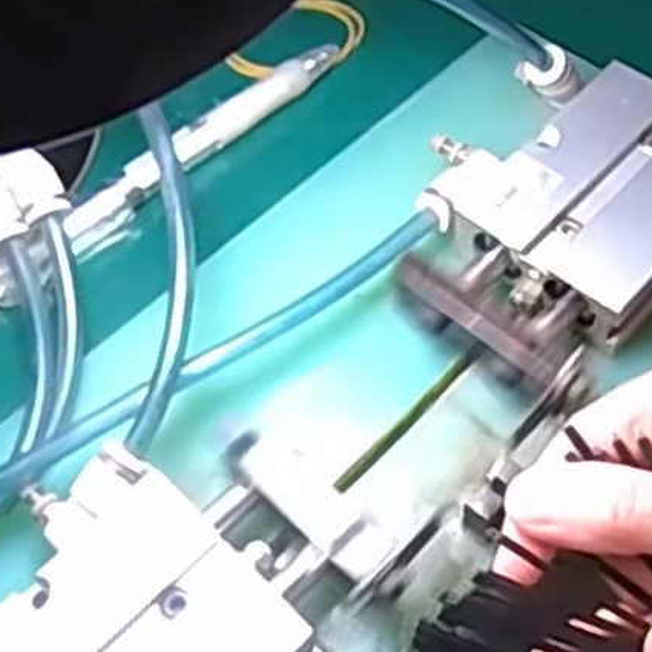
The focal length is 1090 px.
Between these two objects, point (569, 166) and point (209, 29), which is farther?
point (569, 166)

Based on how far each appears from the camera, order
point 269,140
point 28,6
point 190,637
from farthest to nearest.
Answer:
point 269,140, point 190,637, point 28,6

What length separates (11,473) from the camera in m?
0.269

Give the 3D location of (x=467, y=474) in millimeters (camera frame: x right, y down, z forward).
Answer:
(35, 37, 270)

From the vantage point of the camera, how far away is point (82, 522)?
258 millimetres

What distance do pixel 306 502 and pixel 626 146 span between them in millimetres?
132

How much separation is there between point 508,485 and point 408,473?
3.3 cm

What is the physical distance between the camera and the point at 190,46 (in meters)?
0.170

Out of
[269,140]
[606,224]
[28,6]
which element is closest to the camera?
[28,6]

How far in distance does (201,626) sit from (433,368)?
0.293ft

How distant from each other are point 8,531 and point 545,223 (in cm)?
15.8

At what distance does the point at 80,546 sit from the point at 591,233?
14.7 cm

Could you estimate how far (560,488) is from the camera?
0.243 metres

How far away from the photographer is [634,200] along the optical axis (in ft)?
0.940

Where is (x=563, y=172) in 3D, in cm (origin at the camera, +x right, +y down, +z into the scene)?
(6.5, -4.2, 29.3)

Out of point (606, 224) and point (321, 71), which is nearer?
point (606, 224)

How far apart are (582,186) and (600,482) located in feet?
0.294

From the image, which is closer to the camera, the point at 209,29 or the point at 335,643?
the point at 209,29

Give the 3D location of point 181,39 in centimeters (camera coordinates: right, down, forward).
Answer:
(-2.3, -4.5, 16.9)

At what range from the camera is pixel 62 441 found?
0.894ft

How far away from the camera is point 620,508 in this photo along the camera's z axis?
0.753 ft

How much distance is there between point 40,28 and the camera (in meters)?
0.161

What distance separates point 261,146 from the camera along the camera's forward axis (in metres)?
0.351
